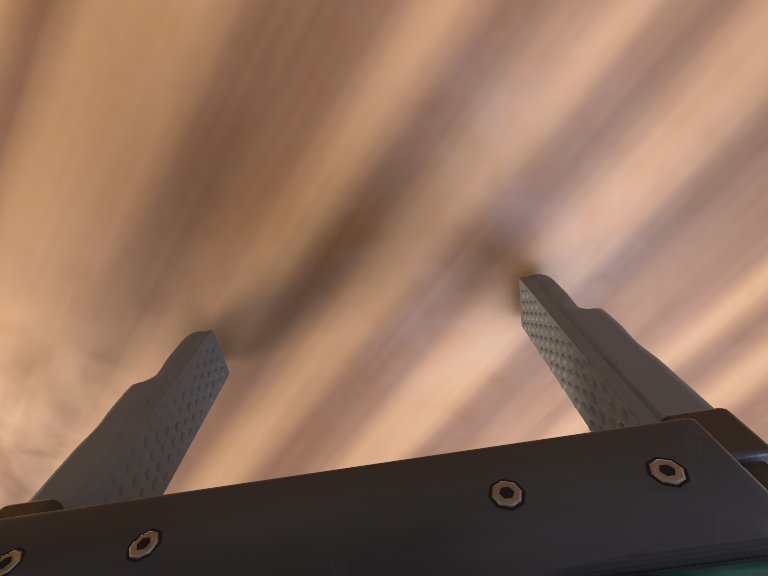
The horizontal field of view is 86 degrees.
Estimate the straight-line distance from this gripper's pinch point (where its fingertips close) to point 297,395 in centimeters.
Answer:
4.6

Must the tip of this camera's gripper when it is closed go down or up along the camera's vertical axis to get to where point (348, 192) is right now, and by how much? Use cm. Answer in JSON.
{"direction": "up", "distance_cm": 4.6}

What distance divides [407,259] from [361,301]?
2.3 centimetres

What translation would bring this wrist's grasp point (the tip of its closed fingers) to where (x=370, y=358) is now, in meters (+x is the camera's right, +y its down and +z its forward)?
(0.001, 0.013, 0.011)

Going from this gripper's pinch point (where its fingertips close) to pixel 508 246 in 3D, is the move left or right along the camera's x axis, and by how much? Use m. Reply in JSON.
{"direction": "right", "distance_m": 0.050}

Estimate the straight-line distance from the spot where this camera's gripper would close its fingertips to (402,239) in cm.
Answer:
3.5

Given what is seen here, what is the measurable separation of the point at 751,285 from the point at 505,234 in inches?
3.77

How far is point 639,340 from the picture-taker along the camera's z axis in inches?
6.36

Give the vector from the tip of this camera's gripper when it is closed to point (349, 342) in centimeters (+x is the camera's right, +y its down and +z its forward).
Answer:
(-0.7, 0.7, 0.8)

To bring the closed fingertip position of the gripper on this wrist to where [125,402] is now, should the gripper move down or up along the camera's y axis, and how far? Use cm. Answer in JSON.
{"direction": "down", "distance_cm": 1.7}

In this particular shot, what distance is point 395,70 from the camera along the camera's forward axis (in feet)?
0.401

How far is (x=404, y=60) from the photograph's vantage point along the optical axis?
12.1 cm

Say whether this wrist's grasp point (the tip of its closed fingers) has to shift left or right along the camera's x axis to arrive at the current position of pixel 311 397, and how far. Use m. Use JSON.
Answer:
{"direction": "left", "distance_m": 0.024}

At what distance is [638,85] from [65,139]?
176 millimetres

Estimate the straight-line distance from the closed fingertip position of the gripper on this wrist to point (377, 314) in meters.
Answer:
0.007

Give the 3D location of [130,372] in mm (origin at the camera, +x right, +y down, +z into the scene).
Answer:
(-101, 34, 164)

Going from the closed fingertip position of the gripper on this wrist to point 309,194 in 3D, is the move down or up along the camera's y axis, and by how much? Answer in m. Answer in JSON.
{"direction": "up", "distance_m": 0.045}

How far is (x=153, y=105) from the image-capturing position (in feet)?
0.410

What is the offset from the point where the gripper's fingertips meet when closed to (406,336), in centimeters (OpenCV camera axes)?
(1.5, 0.4, 0.7)

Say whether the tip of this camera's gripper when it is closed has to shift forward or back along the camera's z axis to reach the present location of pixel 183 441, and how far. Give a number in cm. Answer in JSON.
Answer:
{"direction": "back", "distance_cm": 3.1}
